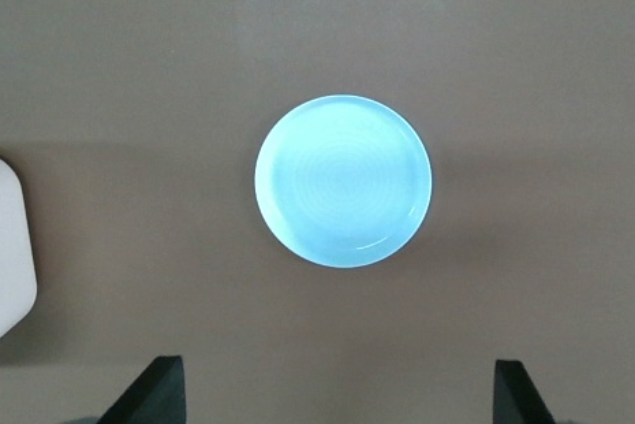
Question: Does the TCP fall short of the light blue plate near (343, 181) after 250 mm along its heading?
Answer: yes

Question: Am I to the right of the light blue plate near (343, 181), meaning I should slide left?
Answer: yes

